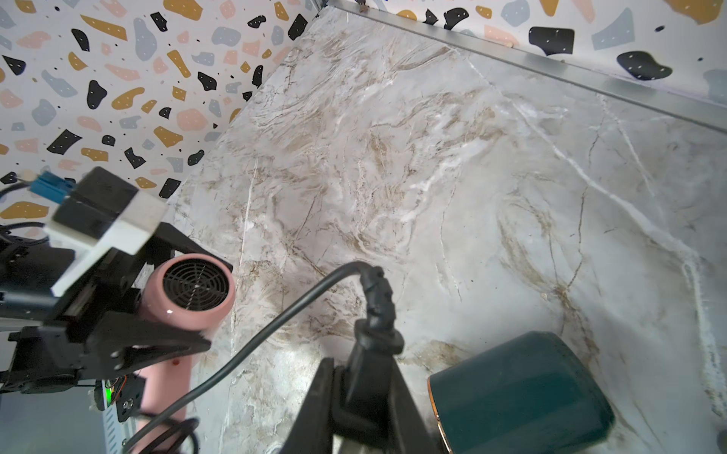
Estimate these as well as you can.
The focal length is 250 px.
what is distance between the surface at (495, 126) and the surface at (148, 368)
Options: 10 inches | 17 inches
17 inches
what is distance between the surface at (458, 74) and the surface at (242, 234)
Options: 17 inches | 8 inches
17 inches
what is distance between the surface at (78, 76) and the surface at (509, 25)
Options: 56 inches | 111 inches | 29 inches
29 inches
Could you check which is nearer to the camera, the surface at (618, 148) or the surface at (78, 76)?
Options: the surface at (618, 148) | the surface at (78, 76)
the surface at (618, 148)
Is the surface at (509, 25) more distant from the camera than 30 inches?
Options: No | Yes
No
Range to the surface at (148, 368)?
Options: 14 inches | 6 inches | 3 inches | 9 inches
9 inches
